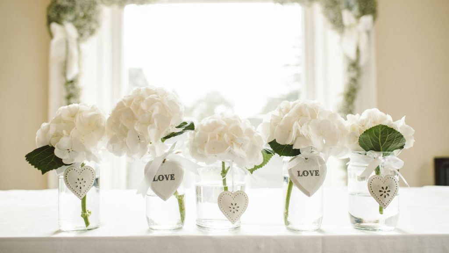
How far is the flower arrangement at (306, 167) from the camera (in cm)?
87.9
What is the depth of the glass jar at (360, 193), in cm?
92.6
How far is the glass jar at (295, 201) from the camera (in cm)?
91.2
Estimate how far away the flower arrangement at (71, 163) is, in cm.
88.3
